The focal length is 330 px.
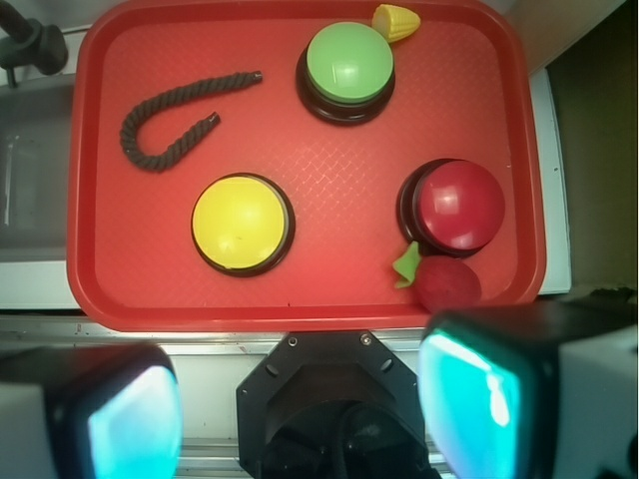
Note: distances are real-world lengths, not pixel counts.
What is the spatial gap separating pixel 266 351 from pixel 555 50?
0.35m

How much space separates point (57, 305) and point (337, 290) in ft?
0.82

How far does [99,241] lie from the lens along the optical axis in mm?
283

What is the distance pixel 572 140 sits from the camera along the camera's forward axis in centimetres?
28.5

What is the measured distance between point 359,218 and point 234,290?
0.13 m

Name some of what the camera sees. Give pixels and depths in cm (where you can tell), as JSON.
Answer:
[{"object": "dark rope", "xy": [180, 97]}, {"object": "red button", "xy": [460, 204], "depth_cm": 24.7}, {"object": "red strawberry toy", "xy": [447, 282], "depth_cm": 24.8}, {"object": "green button", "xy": [348, 67], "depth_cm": 25.9}, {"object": "small yellow toy", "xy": [396, 22], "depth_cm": 27.0}, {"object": "yellow button", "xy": [242, 221], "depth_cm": 24.9}]

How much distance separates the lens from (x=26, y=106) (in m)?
0.29

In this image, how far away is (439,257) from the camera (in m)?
0.26

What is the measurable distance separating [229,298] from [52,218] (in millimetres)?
180

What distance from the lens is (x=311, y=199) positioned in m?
0.29

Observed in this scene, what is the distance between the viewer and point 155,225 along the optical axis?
28.5 centimetres

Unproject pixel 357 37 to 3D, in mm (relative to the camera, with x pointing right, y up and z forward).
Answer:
(44, 169, 261)

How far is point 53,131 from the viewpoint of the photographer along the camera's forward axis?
0.29 meters

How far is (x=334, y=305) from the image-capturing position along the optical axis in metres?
0.28

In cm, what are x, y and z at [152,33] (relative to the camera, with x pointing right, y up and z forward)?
(-14.3, 19.9, 29.5)
